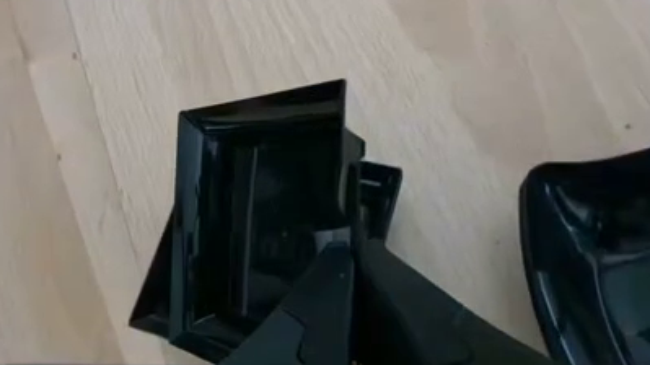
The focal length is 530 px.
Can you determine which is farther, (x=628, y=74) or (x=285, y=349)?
(x=628, y=74)

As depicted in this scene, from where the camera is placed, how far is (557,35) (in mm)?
175

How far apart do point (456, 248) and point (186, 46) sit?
0.400ft

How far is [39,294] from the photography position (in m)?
0.325

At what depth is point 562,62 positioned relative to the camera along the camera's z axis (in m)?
0.171

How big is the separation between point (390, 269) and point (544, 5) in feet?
0.436

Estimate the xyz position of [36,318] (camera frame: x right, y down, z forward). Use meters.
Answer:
(-0.182, 0.086, 0.320)

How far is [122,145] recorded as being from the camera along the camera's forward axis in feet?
1.171

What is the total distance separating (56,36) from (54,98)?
5.8 centimetres

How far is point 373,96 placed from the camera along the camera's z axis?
177 mm

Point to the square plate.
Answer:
[271,209]

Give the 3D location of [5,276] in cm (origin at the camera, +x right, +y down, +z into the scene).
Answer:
(-21.0, 6.2, 33.3)

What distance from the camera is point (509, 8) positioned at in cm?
18.1

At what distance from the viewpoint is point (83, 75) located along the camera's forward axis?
38.4cm

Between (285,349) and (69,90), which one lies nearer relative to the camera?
(285,349)

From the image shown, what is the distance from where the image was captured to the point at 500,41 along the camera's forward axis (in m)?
0.177

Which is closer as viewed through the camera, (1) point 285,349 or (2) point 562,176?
(1) point 285,349

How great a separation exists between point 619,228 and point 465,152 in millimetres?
48
